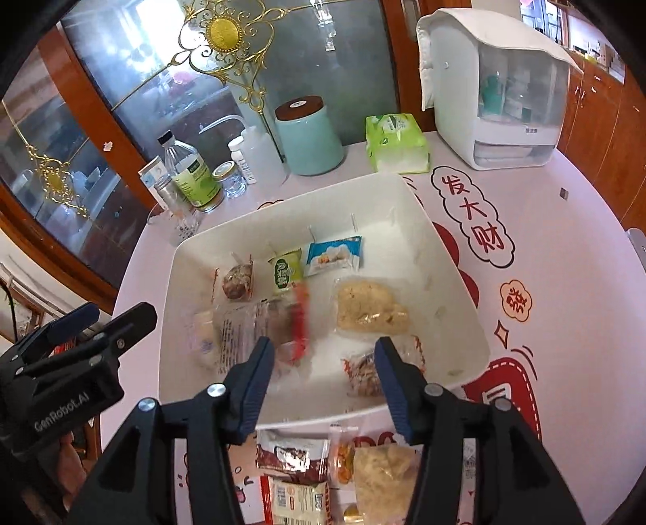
Compare the depth of the spot at (215,116) and the spot at (510,308); which is closer to the camera?
The spot at (510,308) sits closer.
How far is the spot at (208,461) from the spot at (289,148), in m?
The distance is about 0.455m.
Of the spot at (208,461) and the spot at (294,400), which has the smaller depth?
Looks like the spot at (208,461).
Estimate how far the spot at (309,202) lies from the spot at (510,308) in the physical scene. Use m.
0.285m
Estimate the true distance between the spot at (215,116) and the spot at (343,311). Use m.
They're about 0.472m apart.
Which of these two is further from the camera: the spot at (309,202), the spot at (289,148)?
The spot at (289,148), it's more distant.
Camera distance of the spot at (343,311), in m?
Approximately 0.264m.
